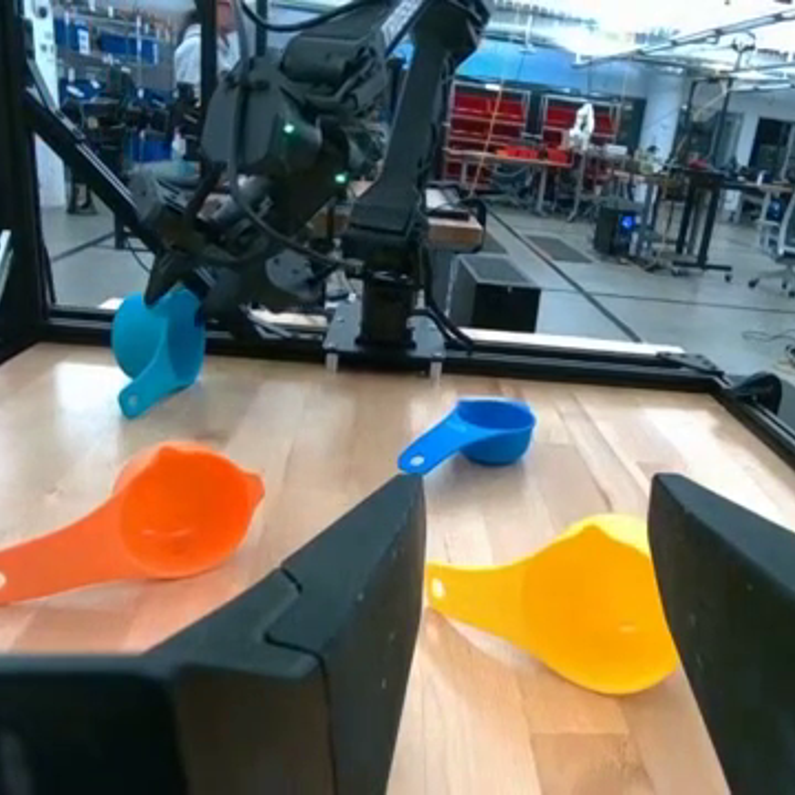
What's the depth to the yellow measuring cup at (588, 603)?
The camera is 34.6cm from the yellow measuring cup at (588, 603).
